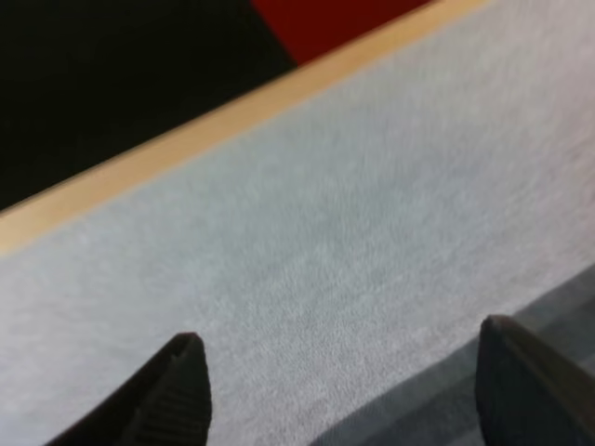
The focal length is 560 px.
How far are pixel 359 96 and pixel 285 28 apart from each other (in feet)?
0.301

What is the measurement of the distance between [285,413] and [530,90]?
0.275 metres

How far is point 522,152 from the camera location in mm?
379

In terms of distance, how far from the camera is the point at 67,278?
37.7 centimetres

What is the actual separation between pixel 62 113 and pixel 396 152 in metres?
0.257

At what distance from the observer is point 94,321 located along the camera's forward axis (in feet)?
1.185

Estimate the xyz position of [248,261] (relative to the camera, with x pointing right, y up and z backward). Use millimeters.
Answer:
(-39, -19, -367)

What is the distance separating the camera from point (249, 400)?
328 millimetres

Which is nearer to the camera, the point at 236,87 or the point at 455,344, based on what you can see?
the point at 455,344

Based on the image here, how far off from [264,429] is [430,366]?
3.97 inches

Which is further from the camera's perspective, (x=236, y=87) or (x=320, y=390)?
(x=236, y=87)

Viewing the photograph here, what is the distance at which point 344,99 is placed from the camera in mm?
415

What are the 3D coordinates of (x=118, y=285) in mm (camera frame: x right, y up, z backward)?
(-124, -34, -371)

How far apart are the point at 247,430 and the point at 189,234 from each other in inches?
5.27

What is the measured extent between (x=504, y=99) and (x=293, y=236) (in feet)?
0.583

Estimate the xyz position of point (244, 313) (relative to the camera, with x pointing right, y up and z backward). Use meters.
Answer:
(-0.040, -0.050, -0.352)

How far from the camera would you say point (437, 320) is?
336 millimetres

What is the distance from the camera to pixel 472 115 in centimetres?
39.6

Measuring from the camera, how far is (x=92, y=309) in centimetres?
36.5

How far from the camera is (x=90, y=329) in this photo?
14.14 inches
